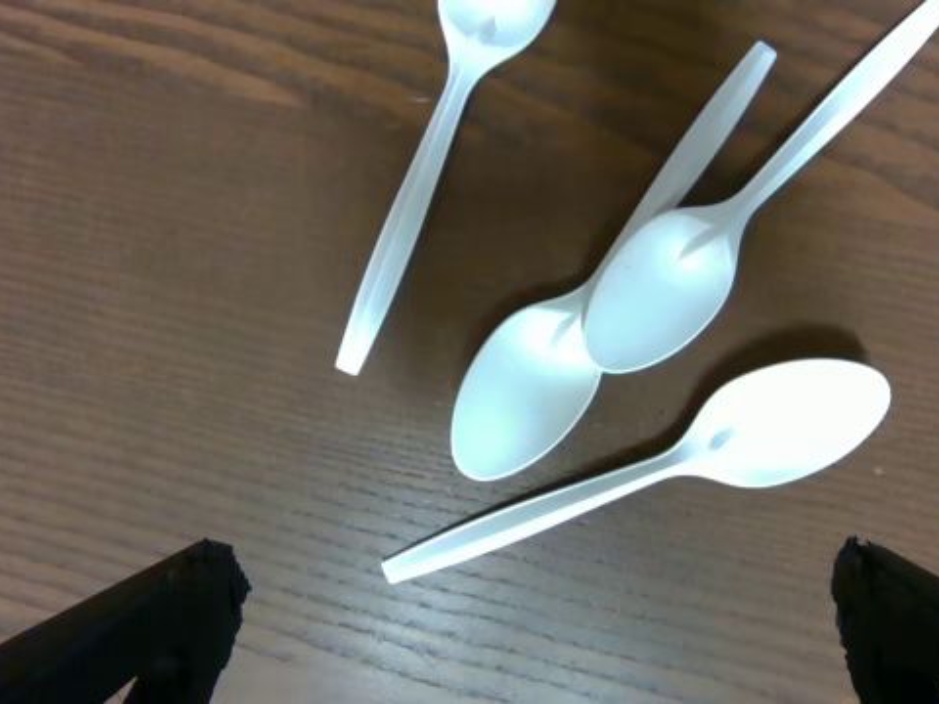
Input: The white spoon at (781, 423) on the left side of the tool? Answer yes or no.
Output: no
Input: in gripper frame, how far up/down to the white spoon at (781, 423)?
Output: 0.034m down
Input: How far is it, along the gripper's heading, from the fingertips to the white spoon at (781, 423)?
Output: 0.096m
